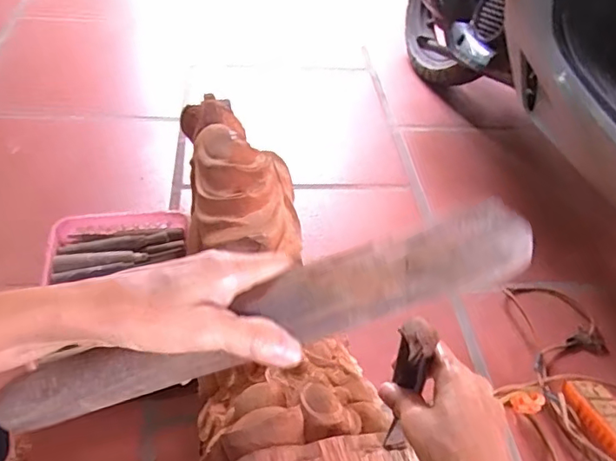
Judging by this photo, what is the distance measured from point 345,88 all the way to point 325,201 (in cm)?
56.6

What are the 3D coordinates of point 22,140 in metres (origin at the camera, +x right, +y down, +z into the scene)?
(-0.629, -0.199, 1.193)

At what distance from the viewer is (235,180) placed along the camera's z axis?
74.4 cm

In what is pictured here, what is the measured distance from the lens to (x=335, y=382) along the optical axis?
54.3cm

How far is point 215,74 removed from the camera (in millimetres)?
1476

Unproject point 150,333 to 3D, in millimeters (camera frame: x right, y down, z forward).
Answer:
(-87, 57, 299)

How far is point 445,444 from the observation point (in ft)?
1.14

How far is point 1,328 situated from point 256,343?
0.468 feet

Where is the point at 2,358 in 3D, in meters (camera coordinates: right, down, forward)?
(-0.179, 0.075, 0.317)

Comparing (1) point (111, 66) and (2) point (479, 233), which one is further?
(1) point (111, 66)

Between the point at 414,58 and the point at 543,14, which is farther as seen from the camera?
the point at 414,58

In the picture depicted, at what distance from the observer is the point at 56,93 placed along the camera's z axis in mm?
1316

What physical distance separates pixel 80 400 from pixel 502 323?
0.83m

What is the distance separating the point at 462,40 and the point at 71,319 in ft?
3.58

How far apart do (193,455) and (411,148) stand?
899 mm

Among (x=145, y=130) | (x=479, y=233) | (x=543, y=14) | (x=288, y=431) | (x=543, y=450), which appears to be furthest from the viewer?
(x=145, y=130)

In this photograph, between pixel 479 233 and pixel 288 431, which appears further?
pixel 288 431

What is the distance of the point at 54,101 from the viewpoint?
1.30 metres

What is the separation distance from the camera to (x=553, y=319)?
994 millimetres

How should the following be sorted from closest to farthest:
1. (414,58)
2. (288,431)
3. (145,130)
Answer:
(288,431) < (145,130) < (414,58)

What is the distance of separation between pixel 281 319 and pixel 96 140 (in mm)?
1003

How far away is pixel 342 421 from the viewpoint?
494 mm

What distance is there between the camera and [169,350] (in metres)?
0.30
